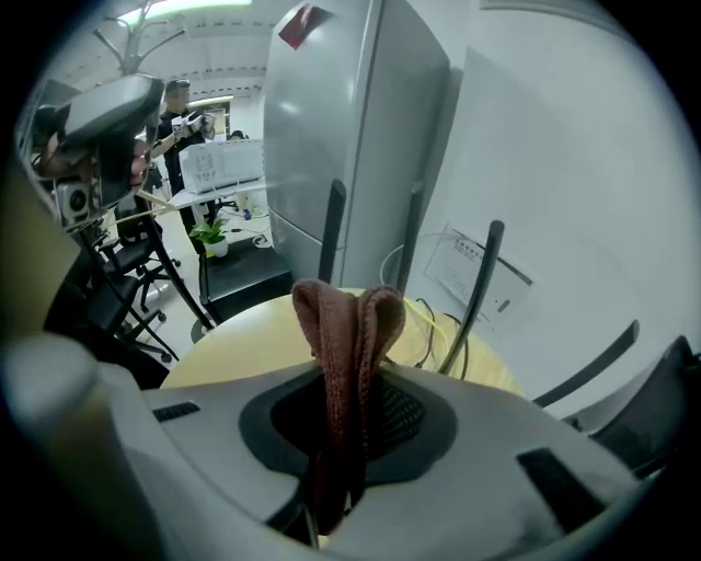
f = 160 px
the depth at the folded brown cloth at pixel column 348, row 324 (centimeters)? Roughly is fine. Looks like 9 centimeters.
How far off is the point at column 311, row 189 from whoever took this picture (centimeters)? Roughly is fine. Approximately 45 centimeters.
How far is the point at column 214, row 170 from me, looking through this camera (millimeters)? Estimated at 604 millimeters.
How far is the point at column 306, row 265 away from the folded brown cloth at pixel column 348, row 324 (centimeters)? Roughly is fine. About 59 centimeters, straight-line.
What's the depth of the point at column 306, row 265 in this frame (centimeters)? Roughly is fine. 65 centimeters or so.
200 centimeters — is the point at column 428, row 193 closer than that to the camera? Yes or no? yes
